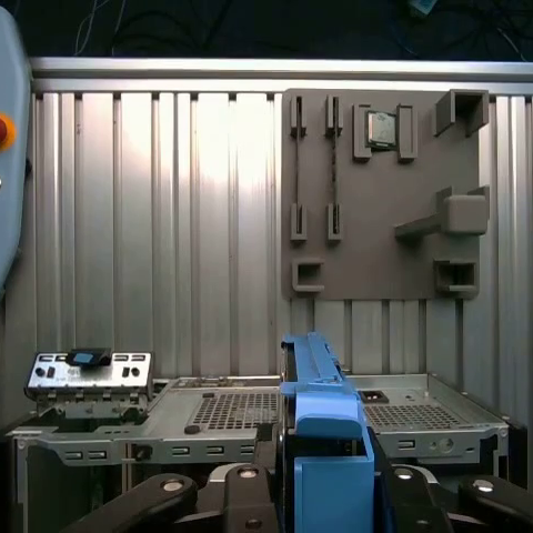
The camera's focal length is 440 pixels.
Seen from the camera, the grey holder plate at (345, 252) lies at a depth of 46 centimetres.
The width of the grey holder plate at (345, 252) is 20 centimetres.
